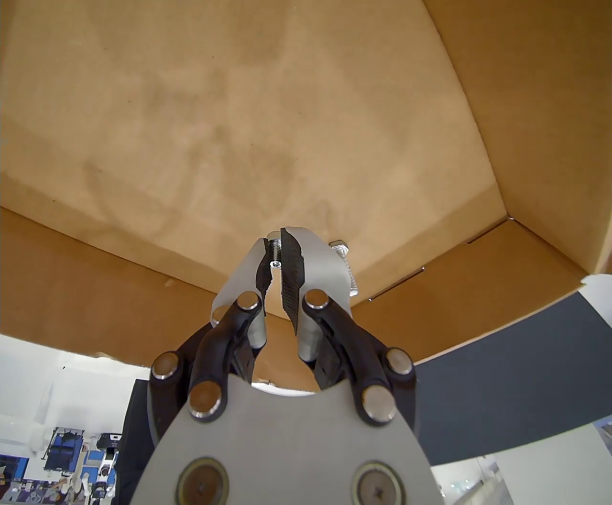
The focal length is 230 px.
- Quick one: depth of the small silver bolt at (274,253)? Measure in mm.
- 128 mm
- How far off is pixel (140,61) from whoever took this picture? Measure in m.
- 0.082 m
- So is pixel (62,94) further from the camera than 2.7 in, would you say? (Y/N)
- Y
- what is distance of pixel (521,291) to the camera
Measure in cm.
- 14.1 cm
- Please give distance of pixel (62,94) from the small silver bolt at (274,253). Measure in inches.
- 4.5 in
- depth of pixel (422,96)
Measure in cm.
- 10.1 cm
